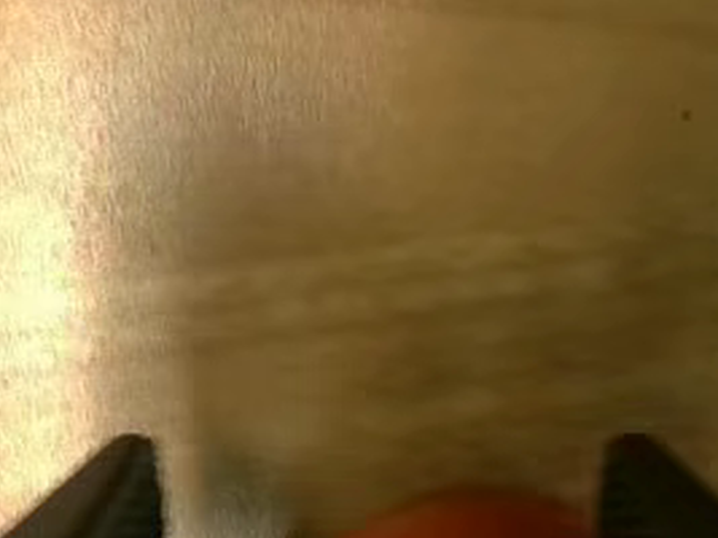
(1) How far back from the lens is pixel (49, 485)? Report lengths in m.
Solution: 0.113 metres
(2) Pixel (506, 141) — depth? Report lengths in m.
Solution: 0.102 metres
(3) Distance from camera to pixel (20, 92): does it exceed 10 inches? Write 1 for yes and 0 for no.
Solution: 0
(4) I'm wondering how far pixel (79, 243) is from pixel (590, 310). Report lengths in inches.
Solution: 2.0 inches
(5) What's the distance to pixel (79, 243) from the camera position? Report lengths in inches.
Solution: 4.1 inches
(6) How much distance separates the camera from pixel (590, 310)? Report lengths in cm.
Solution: 10.7 centimetres
